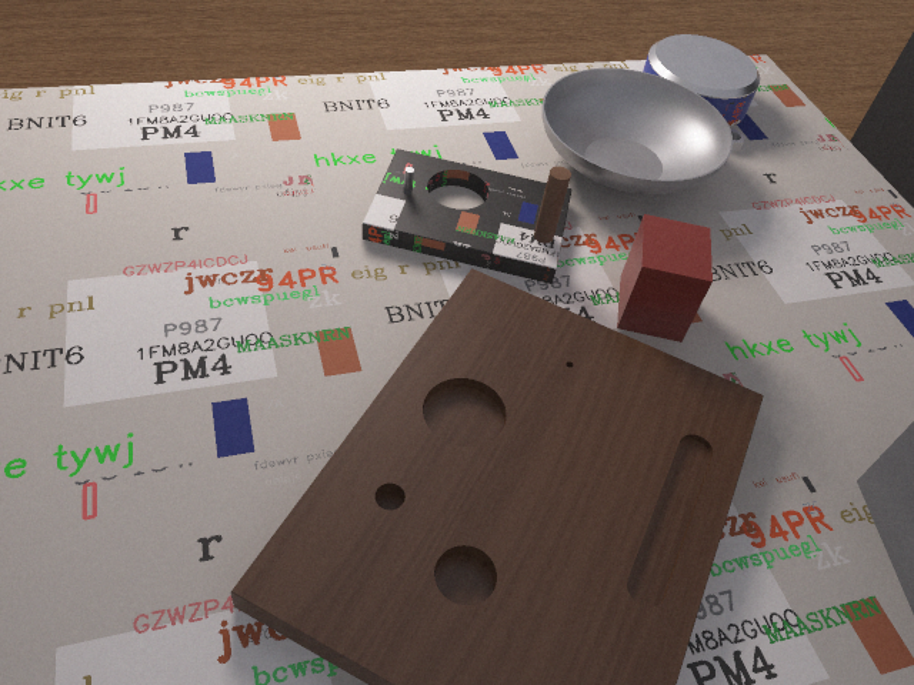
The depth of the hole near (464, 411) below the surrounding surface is 0.7 cm.
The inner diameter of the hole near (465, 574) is 2.6 cm.
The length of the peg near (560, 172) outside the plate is 4.7 cm.
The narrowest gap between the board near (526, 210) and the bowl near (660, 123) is 1.2 cm.
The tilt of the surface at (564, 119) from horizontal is 36°.
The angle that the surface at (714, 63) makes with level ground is 0°.
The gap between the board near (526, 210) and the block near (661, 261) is 4.0 cm.
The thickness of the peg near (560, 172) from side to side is 1.2 cm.
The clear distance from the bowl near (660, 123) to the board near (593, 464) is 10.6 cm.
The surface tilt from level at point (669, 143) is 28°.
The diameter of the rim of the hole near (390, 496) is 1.3 cm.
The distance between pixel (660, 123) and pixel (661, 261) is 19.7 cm.
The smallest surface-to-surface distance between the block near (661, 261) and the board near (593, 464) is 1.7 cm.
